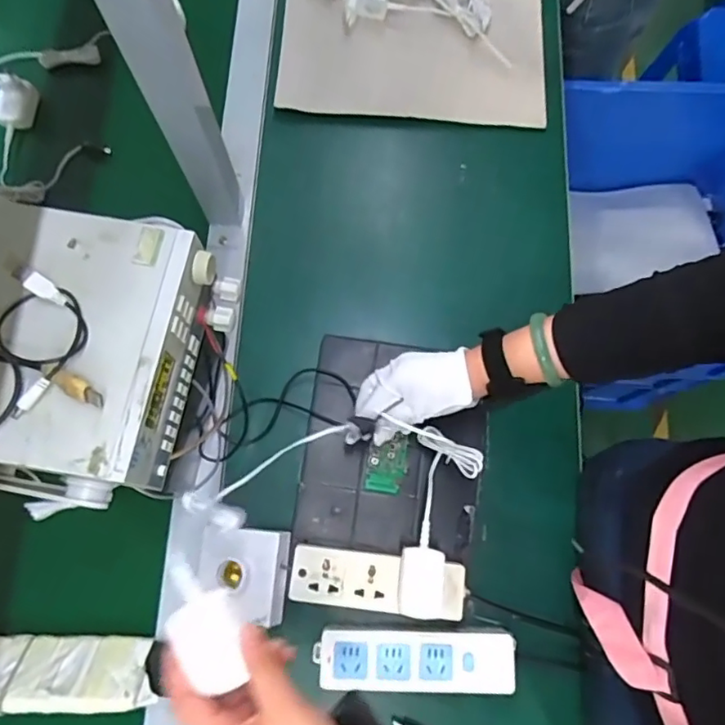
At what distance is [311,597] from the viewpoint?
550 mm

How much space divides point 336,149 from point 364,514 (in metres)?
0.45

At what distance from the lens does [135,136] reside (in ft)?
2.38

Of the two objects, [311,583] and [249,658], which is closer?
[249,658]

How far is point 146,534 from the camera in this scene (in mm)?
644

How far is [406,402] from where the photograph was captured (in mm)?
536

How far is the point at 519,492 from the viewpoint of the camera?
2.093 feet

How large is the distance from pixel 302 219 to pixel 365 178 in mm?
97

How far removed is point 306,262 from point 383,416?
0.27m

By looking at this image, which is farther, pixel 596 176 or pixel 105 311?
pixel 596 176

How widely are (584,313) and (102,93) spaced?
62.5cm

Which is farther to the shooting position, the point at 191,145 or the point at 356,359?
the point at 356,359

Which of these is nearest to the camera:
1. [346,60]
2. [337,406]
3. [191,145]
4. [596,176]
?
[191,145]

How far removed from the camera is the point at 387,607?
21.69 inches

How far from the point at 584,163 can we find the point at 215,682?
0.98 meters

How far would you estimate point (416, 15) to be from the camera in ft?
2.48

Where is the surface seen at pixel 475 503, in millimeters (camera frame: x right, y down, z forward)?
(120, 151, 605)

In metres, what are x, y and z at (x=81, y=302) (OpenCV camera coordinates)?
(-0.228, -0.048, 0.461)

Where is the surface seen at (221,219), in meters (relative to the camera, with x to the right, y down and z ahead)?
(-0.170, -0.173, 0.685)

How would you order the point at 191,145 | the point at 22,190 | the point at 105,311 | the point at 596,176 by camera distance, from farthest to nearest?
1. the point at 596,176
2. the point at 22,190
3. the point at 191,145
4. the point at 105,311

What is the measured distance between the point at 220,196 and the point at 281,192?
0.339ft

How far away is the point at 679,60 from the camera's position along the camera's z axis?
1.19m

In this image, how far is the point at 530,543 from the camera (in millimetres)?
608
